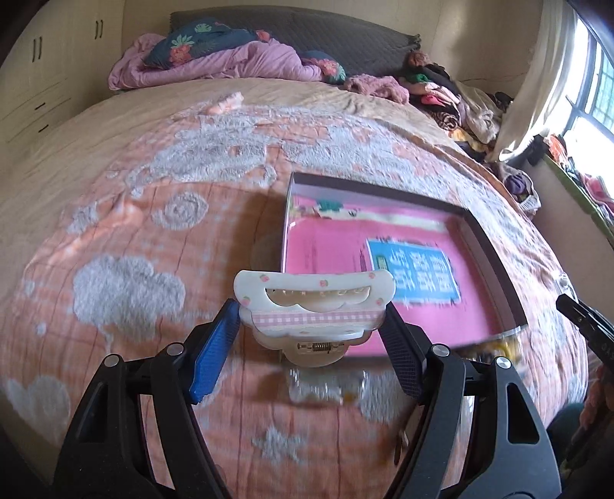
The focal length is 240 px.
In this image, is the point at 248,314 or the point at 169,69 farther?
the point at 169,69

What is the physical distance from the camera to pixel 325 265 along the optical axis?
0.246 metres

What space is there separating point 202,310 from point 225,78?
1.358m

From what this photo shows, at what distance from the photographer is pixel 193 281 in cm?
20.6

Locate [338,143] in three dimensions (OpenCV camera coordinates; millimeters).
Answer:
(71, -227, 492)

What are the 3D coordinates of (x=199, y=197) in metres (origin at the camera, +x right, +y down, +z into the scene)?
(-0.138, -0.062, 0.281)

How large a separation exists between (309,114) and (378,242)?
0.518m

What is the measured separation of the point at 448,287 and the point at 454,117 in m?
1.590

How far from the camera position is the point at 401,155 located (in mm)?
535

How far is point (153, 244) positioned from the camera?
227 millimetres

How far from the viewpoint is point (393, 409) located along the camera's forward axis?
158 millimetres

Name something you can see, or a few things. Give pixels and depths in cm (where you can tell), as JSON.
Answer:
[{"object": "clear packet", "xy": [326, 388]}, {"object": "orange bedspread", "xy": [134, 238], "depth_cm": 22.7}, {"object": "shallow dark-walled box", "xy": [492, 255], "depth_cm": 27.1}]

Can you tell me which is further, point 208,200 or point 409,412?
point 208,200

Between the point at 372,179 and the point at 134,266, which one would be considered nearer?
the point at 134,266

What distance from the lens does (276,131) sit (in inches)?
18.86

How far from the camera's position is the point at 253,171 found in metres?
0.350

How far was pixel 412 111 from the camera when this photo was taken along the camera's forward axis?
1065 millimetres

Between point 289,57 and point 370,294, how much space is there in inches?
58.47
